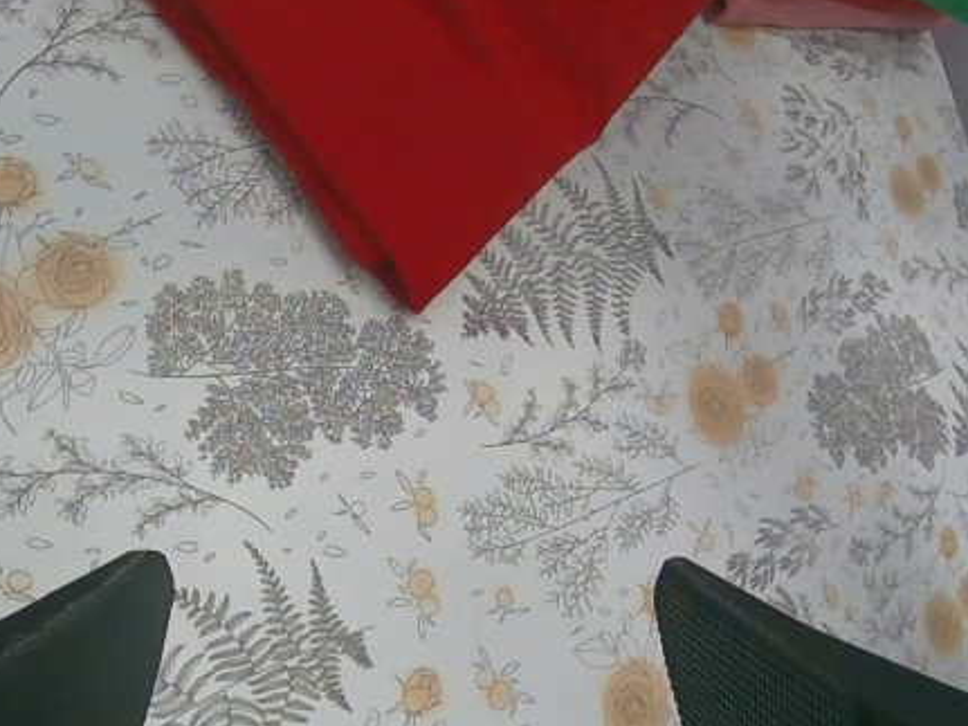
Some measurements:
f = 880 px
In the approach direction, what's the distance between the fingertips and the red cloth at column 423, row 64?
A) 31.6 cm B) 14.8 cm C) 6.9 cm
A)
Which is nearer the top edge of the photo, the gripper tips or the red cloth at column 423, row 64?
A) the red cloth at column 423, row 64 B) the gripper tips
A)
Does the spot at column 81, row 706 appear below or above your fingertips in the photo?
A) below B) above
A)
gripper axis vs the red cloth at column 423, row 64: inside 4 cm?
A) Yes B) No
B)
